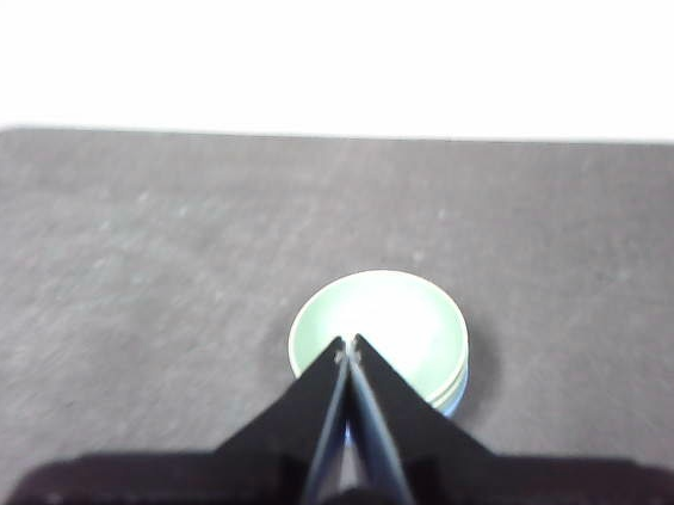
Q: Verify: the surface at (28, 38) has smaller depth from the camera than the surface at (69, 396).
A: No.
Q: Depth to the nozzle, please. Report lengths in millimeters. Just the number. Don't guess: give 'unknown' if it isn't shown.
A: unknown
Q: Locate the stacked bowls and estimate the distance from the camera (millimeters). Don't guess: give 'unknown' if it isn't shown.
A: (388, 324), 462 mm
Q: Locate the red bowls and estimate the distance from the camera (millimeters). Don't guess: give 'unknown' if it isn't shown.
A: unknown
